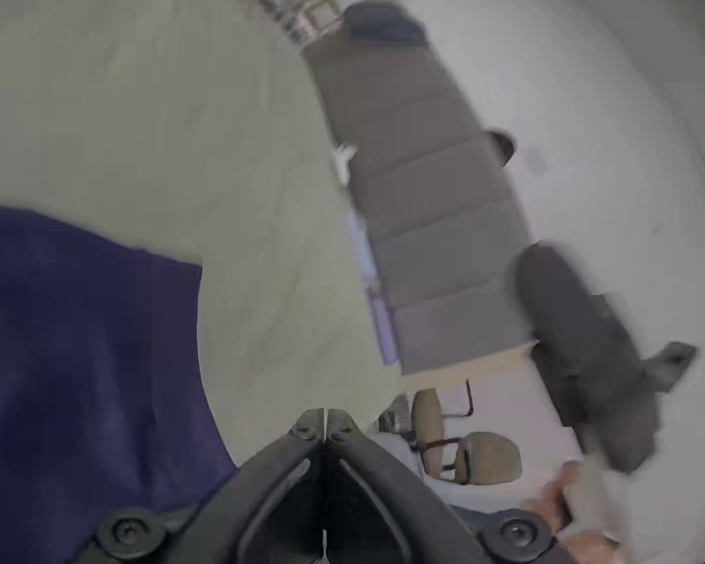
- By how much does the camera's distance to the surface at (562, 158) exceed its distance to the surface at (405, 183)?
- 871 mm.
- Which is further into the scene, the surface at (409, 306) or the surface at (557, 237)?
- The surface at (557, 237).
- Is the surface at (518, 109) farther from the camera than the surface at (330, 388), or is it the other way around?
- The surface at (518, 109).
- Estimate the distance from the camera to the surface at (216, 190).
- 257 mm.
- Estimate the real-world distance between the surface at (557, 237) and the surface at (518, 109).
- 957 mm.
